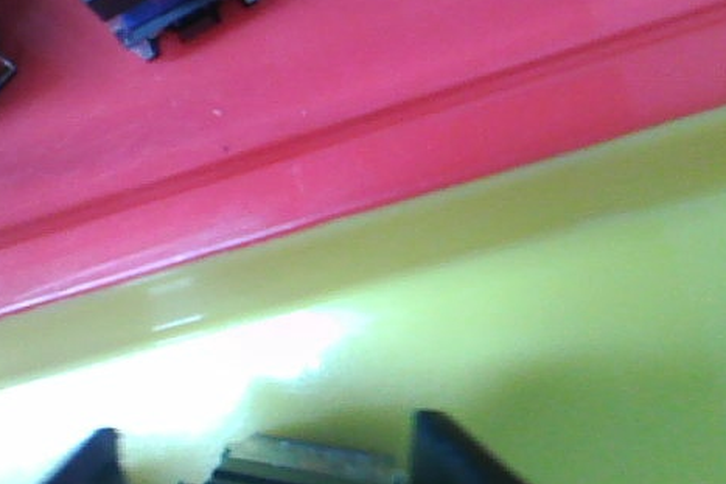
Centring the yellow tray seen at 565,302 horizontally in the photo means moving it to the left.
The correct sideways move for the gripper to avoid the red tray seen at 418,53 is to the left.
In image terms, the vertical direction the red tray seen at 418,53 must move to reach the yellow tray seen at 565,302 is down.
